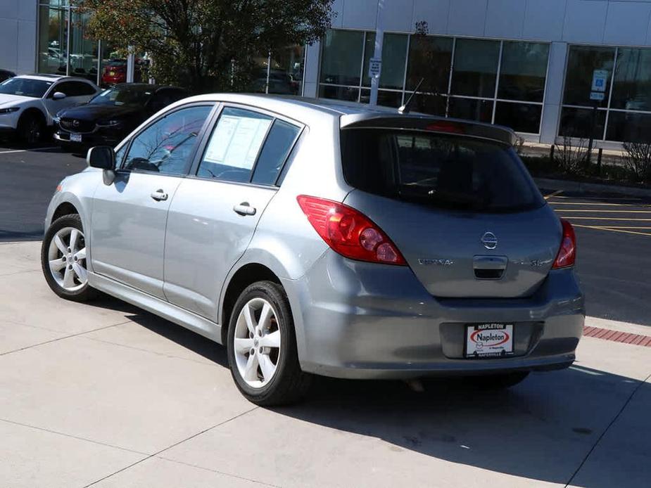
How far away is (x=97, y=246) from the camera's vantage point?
6789mm

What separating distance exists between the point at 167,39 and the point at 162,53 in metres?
0.37

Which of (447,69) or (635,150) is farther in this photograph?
(447,69)

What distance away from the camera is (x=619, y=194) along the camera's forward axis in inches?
830

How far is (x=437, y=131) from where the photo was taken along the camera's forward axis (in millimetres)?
5371

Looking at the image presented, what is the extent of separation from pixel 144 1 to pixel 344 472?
1852 cm

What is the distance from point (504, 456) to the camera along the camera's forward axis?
16.2 ft

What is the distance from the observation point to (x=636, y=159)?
22.4 m

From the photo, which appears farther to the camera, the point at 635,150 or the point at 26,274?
the point at 635,150

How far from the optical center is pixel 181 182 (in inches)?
239

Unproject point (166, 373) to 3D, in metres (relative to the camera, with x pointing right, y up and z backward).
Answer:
(-0.96, -0.78, -5.79)

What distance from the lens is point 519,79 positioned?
101 ft

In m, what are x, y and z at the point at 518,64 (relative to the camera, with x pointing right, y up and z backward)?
(6.16, 5.74, -30.58)

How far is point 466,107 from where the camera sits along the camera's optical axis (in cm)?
3148

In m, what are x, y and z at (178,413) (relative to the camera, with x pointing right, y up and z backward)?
(-0.79, -0.91, -5.11)

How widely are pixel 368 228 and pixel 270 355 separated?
970 mm

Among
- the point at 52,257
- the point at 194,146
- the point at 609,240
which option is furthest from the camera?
the point at 609,240

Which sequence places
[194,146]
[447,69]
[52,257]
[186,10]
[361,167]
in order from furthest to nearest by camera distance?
[447,69]
[186,10]
[52,257]
[194,146]
[361,167]

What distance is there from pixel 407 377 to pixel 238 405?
1004 millimetres

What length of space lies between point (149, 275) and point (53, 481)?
88.6 inches

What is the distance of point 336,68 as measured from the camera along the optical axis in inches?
1313

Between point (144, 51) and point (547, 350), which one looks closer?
point (547, 350)

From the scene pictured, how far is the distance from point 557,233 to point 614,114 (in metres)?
26.0
